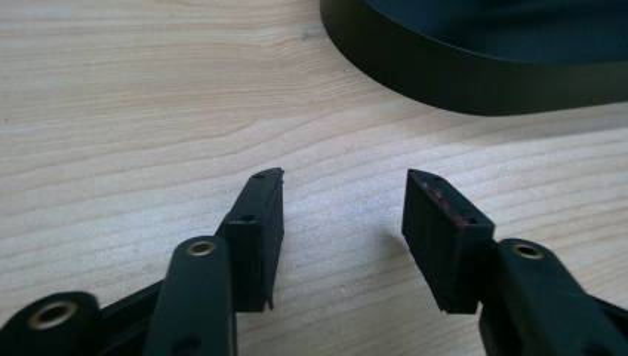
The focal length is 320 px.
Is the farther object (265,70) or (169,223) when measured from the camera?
(265,70)

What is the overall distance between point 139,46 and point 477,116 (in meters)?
0.16

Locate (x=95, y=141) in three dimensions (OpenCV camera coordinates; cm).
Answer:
(-8.4, -1.4, 12.2)

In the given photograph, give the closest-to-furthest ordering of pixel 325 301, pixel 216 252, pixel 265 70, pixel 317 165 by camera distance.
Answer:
1. pixel 216 252
2. pixel 325 301
3. pixel 317 165
4. pixel 265 70

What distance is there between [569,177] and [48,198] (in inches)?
7.80

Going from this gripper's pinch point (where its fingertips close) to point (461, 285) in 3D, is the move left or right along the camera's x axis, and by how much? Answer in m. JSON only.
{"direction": "right", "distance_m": 0.024}

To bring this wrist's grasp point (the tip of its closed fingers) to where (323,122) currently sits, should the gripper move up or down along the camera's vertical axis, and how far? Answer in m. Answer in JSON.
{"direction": "up", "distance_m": 0.031}

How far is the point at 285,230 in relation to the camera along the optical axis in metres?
0.11

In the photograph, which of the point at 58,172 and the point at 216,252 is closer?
the point at 216,252

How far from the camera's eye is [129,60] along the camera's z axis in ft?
0.48

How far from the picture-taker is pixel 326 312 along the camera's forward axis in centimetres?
9.8

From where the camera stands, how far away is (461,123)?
14.3 cm

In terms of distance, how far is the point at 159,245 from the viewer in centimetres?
10.4

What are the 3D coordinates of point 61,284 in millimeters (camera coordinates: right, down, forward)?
(-76, 32, 95)

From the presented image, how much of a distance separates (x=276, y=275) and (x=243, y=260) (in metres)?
0.03

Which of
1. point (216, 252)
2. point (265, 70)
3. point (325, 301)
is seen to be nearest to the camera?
point (216, 252)

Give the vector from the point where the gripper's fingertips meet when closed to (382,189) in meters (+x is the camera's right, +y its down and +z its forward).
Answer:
(0.016, -0.003, 0.008)

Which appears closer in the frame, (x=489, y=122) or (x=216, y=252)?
(x=216, y=252)

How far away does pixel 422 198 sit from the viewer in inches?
3.30

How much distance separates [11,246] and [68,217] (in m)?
0.02

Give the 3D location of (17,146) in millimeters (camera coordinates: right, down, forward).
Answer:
(-110, -12, 118)

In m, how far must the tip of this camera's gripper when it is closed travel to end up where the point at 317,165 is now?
0.02

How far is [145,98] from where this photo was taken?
135 millimetres

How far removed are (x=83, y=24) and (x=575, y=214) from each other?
0.23 metres

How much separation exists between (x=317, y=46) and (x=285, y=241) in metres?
0.10

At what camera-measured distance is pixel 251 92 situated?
0.14 metres

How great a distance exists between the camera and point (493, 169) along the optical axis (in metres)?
0.13
